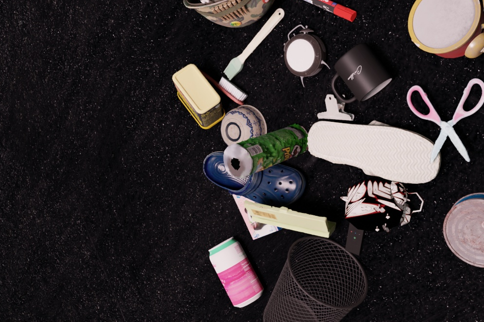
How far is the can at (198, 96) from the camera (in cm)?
108.6
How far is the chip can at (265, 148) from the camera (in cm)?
93.9
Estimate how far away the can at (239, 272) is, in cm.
116.0
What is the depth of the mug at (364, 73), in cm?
87.8
